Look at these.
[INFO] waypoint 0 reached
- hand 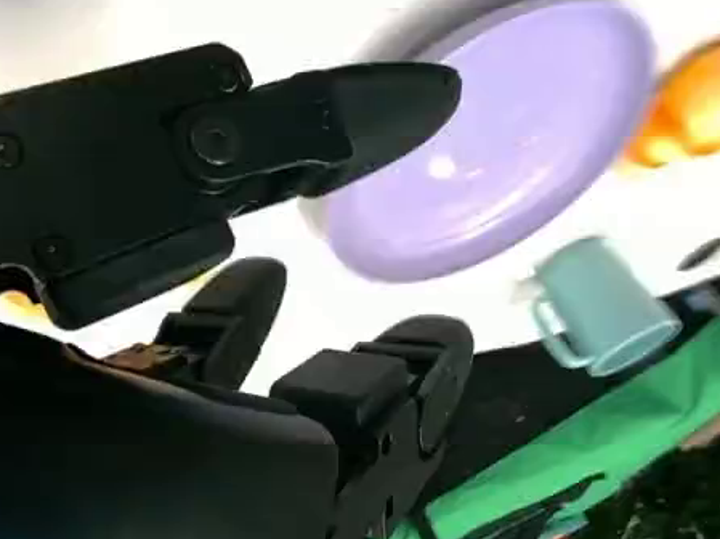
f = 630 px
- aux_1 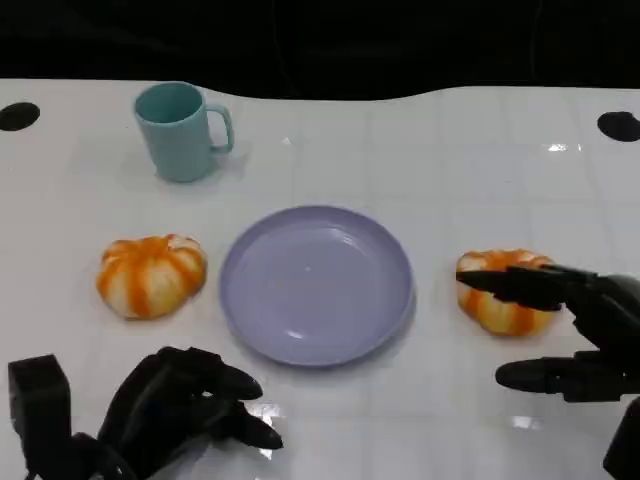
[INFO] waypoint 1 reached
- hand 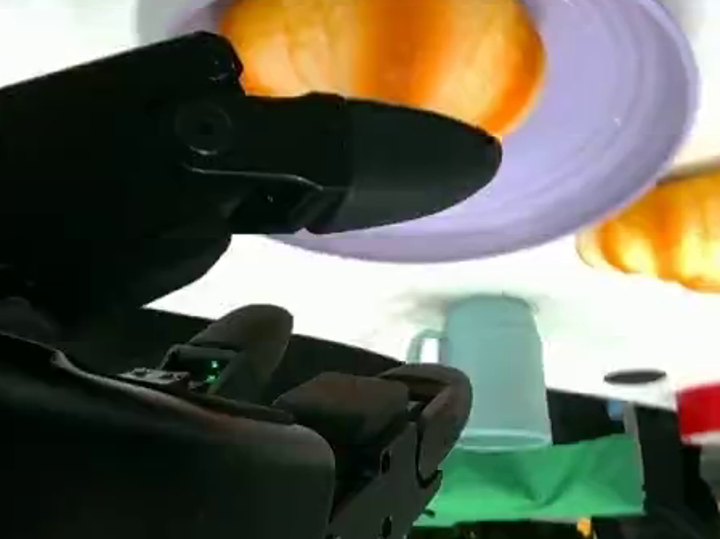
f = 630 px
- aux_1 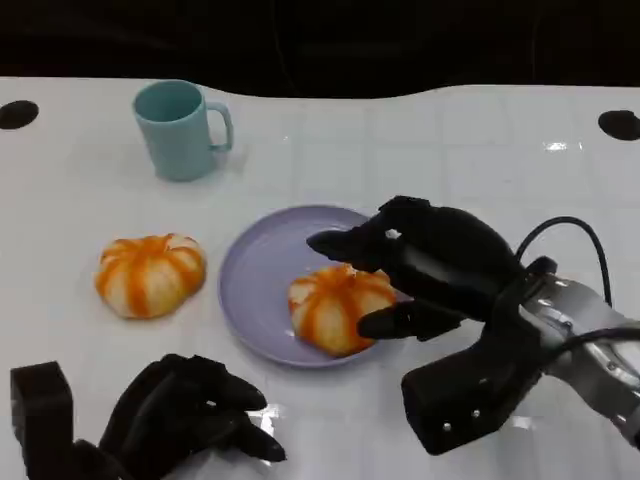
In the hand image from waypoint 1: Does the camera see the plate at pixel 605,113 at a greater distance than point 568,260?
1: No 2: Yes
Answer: 1
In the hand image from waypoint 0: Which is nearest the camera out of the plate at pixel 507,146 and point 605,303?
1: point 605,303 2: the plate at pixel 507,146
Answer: 2
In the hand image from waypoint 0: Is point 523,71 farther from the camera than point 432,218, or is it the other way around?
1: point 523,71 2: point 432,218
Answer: 2
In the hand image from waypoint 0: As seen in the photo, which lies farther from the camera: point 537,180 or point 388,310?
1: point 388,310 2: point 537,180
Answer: 1
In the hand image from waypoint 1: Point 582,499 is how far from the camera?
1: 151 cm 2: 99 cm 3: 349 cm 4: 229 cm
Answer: 2
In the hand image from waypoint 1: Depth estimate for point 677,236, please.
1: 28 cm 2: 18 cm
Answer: 1
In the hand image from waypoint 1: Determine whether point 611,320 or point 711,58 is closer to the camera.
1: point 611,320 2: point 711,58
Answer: 2
